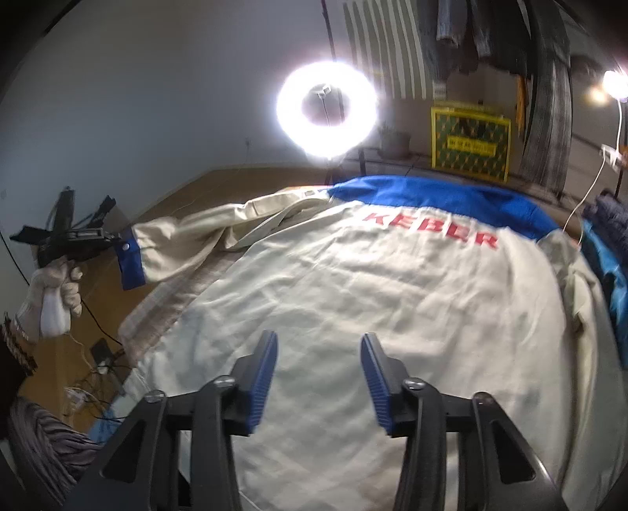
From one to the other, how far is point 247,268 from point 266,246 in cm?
6.3

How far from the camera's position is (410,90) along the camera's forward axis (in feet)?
2.490

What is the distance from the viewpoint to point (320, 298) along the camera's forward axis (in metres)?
0.332

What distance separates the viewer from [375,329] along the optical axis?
10.86 inches

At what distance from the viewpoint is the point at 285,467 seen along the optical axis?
17.8cm

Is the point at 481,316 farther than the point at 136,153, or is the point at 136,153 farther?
the point at 136,153

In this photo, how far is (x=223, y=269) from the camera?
47.2 centimetres

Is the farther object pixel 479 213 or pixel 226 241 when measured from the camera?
pixel 226 241

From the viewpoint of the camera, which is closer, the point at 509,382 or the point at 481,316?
the point at 509,382

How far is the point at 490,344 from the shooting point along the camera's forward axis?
22.0 cm

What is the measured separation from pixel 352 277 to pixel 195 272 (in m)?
0.345

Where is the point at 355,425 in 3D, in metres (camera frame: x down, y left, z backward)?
(0.156, -0.039, -0.206)

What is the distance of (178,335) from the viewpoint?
0.333 meters

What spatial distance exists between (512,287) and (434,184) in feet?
1.038

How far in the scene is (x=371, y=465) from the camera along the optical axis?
168mm

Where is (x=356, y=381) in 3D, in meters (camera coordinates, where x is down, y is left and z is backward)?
(0.120, -0.042, -0.241)

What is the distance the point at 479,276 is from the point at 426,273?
8.2 centimetres

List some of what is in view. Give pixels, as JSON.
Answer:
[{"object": "sleeve", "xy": [188, 240]}]
